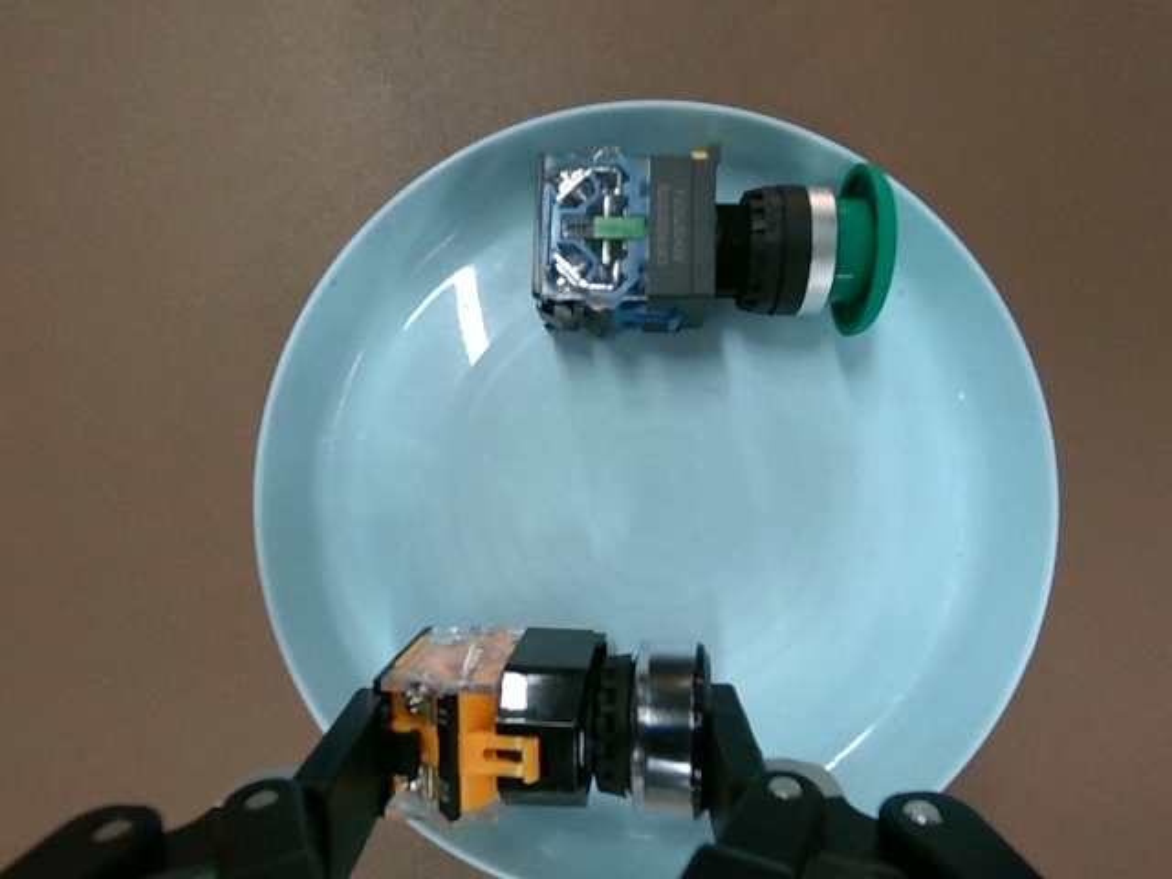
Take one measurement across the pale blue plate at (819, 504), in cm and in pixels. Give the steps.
Actual span ≈ 18.2 cm
Opposite edges: (275, 377), (1055, 498)
Apparent span = sqrt((1055 - 275)^2 + (498 - 377)^2) = 789 px
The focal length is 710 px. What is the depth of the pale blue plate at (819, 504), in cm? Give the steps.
Distance = focal length * actual span / apparent span = 710 * 18.2 / 789 = 16.4 cm
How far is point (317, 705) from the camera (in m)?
0.156
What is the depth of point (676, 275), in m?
0.152
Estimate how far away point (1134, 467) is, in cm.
18.2
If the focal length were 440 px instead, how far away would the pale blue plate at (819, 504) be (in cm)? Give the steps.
Distance = focal length * actual span / apparent span = 440 * 18.2 / 789 = 10.1 cm
